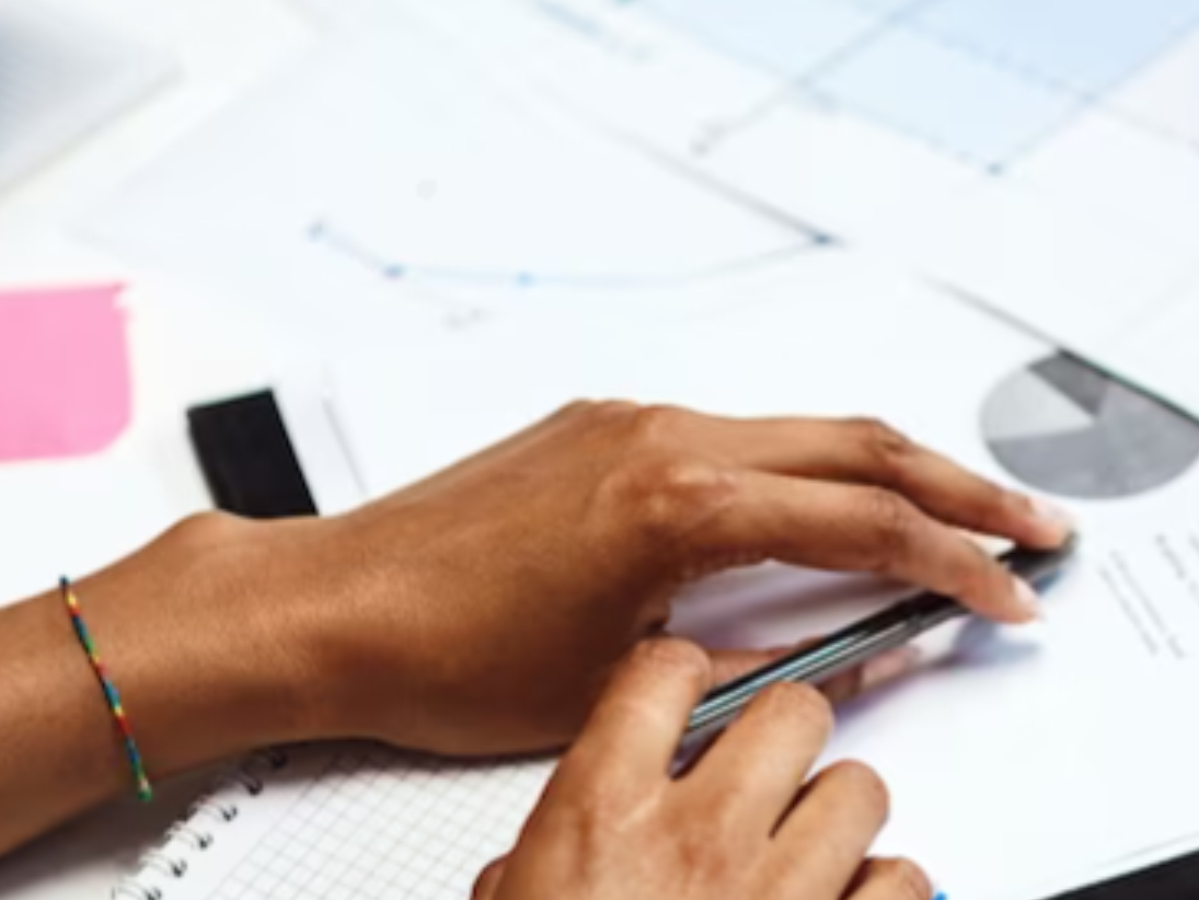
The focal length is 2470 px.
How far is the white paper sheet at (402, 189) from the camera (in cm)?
106.4
